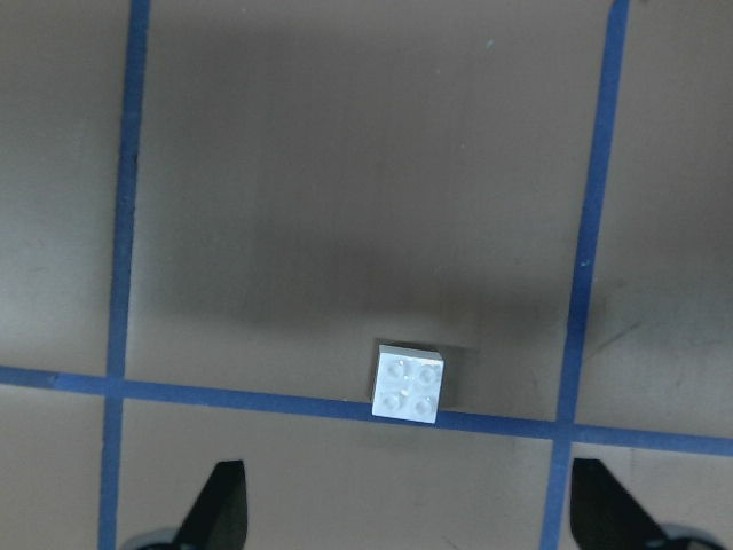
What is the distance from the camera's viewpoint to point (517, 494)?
288 mm

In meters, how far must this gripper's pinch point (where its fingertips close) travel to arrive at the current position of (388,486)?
0.14

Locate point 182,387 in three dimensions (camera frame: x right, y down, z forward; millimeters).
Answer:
(-100, 60, 281)

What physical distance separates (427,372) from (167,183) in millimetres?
162

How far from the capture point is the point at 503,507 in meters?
0.29

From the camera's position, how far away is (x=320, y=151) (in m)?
0.27

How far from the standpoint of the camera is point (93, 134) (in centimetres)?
26.6

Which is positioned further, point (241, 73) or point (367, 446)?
point (367, 446)

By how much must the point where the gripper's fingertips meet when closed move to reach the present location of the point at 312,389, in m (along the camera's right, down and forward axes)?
(-0.043, 0.003, 0.121)

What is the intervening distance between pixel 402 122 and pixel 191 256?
0.13 m

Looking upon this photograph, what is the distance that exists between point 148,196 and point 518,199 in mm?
189

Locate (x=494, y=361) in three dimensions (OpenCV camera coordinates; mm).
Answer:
(65, 46, 279)

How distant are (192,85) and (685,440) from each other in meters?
0.32

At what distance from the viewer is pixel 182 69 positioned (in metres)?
0.26

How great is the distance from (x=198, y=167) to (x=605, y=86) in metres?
0.21

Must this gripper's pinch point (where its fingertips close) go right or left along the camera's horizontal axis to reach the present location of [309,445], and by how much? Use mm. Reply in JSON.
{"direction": "left", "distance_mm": 45}

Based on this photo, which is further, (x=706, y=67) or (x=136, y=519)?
(x=136, y=519)

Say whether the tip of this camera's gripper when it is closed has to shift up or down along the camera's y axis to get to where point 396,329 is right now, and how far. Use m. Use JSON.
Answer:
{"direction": "up", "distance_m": 0.029}

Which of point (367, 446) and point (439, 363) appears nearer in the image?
point (439, 363)

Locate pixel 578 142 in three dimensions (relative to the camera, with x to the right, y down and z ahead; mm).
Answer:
(105, -66, 267)

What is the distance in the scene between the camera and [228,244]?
0.896 ft

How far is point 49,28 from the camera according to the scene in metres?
0.26

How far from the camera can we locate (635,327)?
0.910 ft

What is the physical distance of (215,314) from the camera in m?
0.28

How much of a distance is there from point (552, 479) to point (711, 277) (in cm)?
13.5
